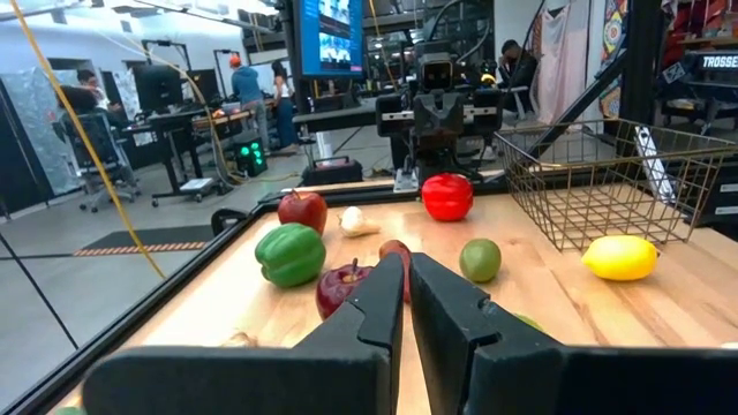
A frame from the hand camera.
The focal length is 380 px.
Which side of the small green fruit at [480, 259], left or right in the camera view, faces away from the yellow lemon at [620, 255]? left
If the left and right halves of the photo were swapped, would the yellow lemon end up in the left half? yes
